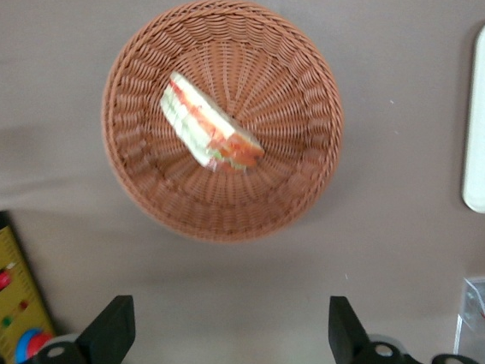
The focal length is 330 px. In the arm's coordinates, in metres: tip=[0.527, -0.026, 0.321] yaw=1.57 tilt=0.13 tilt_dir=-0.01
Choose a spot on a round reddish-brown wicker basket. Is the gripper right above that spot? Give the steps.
Round reddish-brown wicker basket: at (240, 52)
Spot straight below the gripper: (249, 163)
Error right in the image ≈ -0.008 m
Error up in the image ≈ 0.146 m
Image right, in the arm's axes = (cos(yaw), sin(yaw)) = (cos(1.57), sin(1.57)) = (0.001, 1.000)
Image up, in the arm's axes = (-sin(yaw), cos(yaw)) = (-1.000, 0.001)
Move = error right · image right + error up · image up = -0.008 · (0.001, 1.000) + 0.146 · (-1.000, 0.001) = (-0.146, -0.008) m
Target = tip + move = (0.527, -0.026) + (-0.146, -0.008) = (0.381, -0.034) m
Distance to move = √((-0.146)² + (-0.008)²) = 0.146 m
Lined up (within 0.02 m)? 0.146 ≥ 0.02, so no
